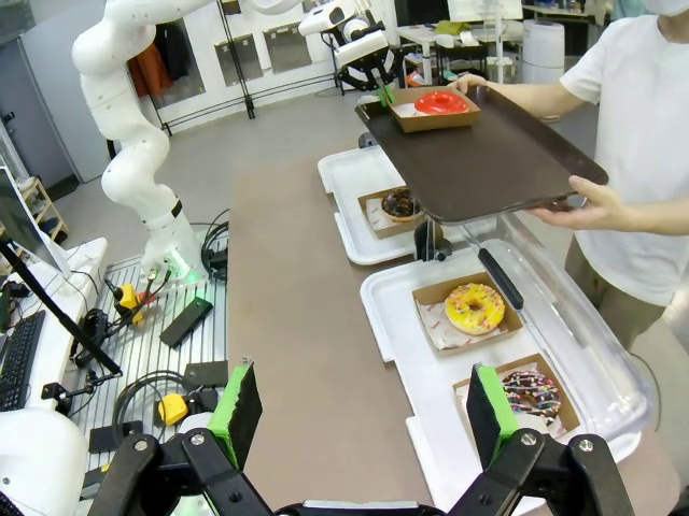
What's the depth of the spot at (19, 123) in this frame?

Somewhere near 2987 mm.

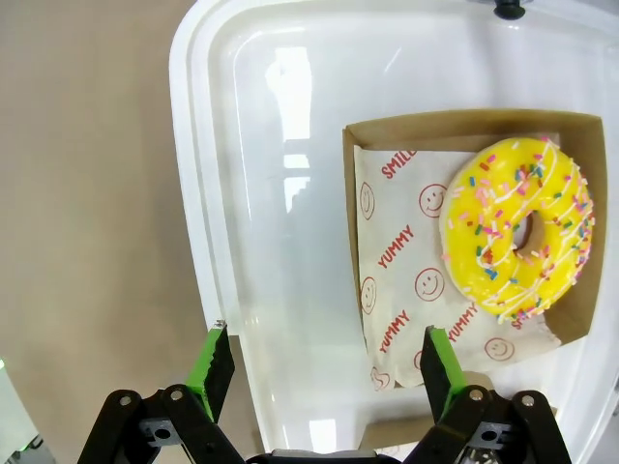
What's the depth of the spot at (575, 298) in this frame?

Somewhere near 163 mm.

